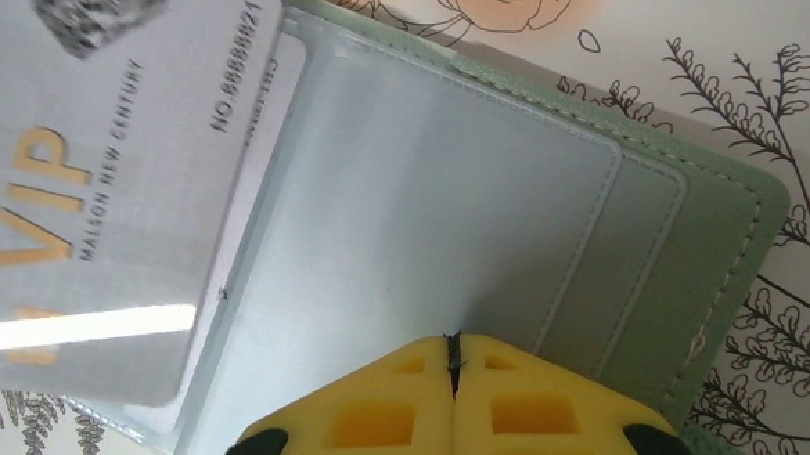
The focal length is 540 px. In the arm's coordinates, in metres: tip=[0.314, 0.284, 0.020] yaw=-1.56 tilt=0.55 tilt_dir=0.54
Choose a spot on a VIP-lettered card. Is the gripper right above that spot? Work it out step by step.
VIP-lettered card: at (133, 49)
Going straight down, the gripper lands at: (458, 359)
Gap right in the image ≈ -0.052 m
Gap up in the image ≈ 0.056 m
Image right, in the arm's axes = (cos(yaw), sin(yaw)) = (cos(-1.56), sin(-1.56)) = (0.011, -1.000)
Image up, in the arm's axes = (-sin(yaw), cos(yaw)) = (1.000, 0.011)
Move = gap right · image right + gap up · image up = -0.052 · (0.011, -1.000) + 0.056 · (1.000, 0.011) = (0.055, 0.053) m
Target = tip + move = (0.314, 0.284) + (0.055, 0.053) = (0.369, 0.337) m
Distance to move = √(0.055² + 0.053²) = 0.076 m
Lined up (within 0.02 m)? 0.076 ≥ 0.02, so no
